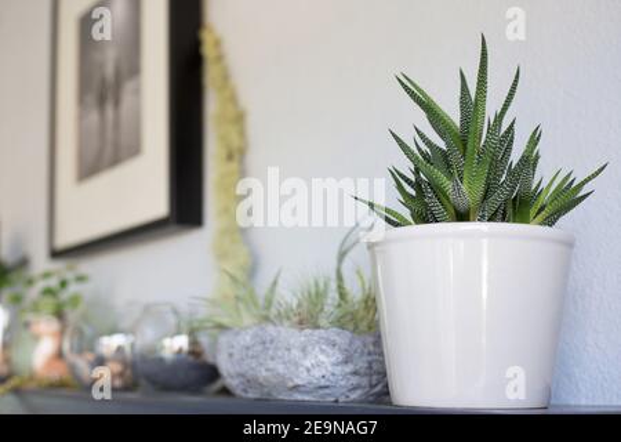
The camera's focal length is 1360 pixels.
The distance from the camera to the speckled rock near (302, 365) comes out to 41.6 inches.
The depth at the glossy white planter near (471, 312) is 35.6 inches.
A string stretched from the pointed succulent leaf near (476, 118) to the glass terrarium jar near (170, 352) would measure 20.2 inches.
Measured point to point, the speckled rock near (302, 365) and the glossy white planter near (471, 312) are 7.7 inches apart.
